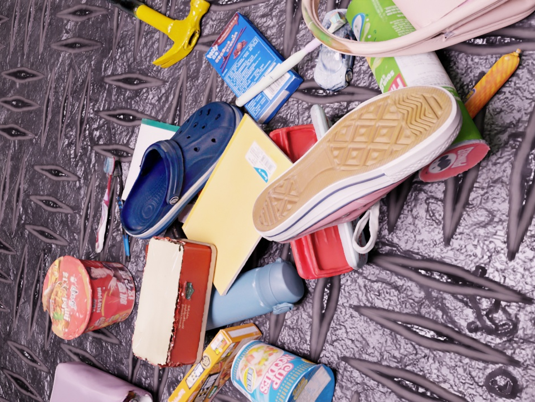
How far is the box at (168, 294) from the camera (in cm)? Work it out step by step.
Opposite edges: (183, 239), (164, 366)
Actual size parallel to the image plane ~ 17.6 cm
Size in the image = sqrt((183 - 164)**2 + (366 - 239)**2) = 128 px
Focal length ~ 510 px
Depth = focal length * actual size / size in the image = 510 * 17.6 / 128 = 70.1 cm
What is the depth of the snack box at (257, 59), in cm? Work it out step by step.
Opposite edges: (219, 34), (283, 104)
Actual size parallel to the image plane ~ 13.8 cm
Size in the image = sqrt((283 - 219)**2 + (104 - 34)**2) = 95 px
Depth = focal length * actual size / size in the image = 510 * 13.8 / 95 = 74.1 cm
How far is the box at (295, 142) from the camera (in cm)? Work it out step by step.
Opposite edges: (289, 126), (338, 275)
Actual size parallel to the image plane ~ 19.1 cm
Size in the image = sqrt((338 - 289)**2 + (275 - 126)**2) = 157 px
Depth = focal length * actual size / size in the image = 510 * 19.1 / 157 = 62.0 cm
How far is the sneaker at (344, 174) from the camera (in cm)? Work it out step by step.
Opposite edges: (260, 235), (449, 92)
Actual size parallel to the image plane ~ 24.3 cm
Size in the image = sqrt((449 - 260)**2 + (235 - 92)**2) = 237 px
Depth = focal length * actual size / size in the image = 510 * 24.3 / 237 = 52.3 cm
